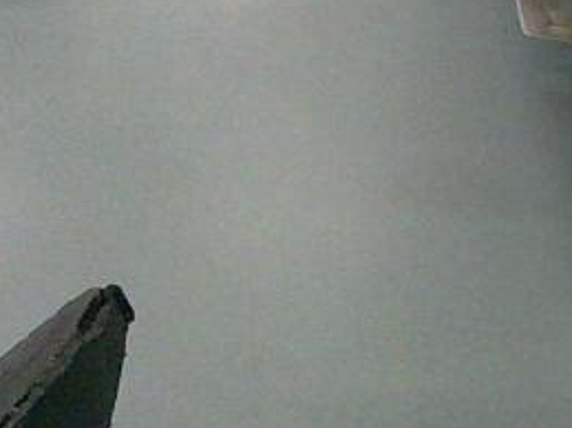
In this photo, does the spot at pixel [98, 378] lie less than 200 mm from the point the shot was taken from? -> Yes.
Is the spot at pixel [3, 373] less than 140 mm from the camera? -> Yes.
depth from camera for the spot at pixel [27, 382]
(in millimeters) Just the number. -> 89
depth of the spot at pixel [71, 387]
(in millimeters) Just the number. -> 95
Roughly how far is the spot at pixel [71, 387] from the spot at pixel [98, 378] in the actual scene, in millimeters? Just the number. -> 6
